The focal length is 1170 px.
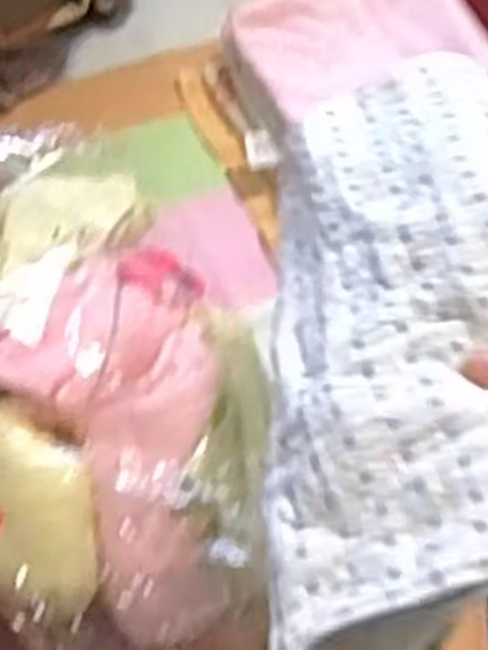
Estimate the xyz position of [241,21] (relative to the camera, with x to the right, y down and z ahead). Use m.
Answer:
(-0.002, -0.262, 0.993)

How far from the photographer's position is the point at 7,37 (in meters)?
0.976

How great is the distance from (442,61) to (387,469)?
0.842 ft

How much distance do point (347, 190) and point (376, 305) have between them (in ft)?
0.282

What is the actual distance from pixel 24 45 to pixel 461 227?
2.020 ft

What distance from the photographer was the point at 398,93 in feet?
1.989

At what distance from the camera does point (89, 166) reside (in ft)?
2.859

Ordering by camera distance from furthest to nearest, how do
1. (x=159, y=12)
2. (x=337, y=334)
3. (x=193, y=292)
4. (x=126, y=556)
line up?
(x=159, y=12), (x=193, y=292), (x=126, y=556), (x=337, y=334)

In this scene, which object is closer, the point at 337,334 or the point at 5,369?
the point at 337,334

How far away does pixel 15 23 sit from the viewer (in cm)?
98.7

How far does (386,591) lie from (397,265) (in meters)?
0.145

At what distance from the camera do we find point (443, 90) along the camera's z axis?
57.7 centimetres

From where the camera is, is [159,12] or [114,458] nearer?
[114,458]

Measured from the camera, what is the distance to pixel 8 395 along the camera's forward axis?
73.0 cm

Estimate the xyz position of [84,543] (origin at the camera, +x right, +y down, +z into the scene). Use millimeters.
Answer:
(-95, 129, 706)

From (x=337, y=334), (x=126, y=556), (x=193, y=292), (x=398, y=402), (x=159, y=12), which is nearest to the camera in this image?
(x=398, y=402)

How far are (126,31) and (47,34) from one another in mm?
120

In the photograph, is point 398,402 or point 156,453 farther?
point 156,453

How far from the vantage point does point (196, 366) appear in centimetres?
75.0

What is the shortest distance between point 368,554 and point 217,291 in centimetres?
43.4

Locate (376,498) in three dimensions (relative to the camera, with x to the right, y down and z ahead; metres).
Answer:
(0.048, 0.063, 0.439)

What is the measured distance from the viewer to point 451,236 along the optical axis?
0.481 meters

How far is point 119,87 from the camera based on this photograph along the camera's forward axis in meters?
1.040
